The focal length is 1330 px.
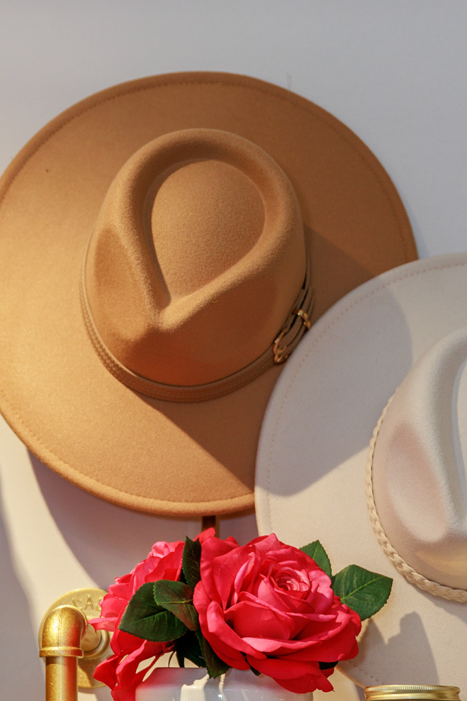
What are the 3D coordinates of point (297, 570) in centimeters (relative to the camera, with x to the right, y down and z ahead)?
(5, 18, 108)

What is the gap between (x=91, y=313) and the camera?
1.28 metres

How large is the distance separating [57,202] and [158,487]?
301 mm

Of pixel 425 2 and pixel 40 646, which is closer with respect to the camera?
pixel 40 646

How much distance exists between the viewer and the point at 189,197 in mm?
1236

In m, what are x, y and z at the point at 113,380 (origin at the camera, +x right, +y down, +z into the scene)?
(-0.11, 0.03, 1.29)

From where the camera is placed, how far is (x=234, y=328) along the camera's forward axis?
123cm

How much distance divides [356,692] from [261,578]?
9.1 inches

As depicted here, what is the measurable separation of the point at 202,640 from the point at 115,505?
0.24 meters

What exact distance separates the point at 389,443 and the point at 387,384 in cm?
9

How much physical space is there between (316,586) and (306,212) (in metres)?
0.41

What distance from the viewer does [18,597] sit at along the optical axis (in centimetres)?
131

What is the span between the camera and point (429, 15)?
1.42 m

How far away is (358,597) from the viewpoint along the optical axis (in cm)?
113

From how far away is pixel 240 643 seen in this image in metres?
1.05

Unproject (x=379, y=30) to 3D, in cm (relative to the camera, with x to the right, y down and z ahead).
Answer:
(15, -32, 142)

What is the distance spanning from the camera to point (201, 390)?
1.27 m

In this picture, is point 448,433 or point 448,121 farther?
point 448,121

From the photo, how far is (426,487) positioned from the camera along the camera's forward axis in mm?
1144

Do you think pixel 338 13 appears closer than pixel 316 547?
No

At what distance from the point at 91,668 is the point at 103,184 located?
18.5 inches
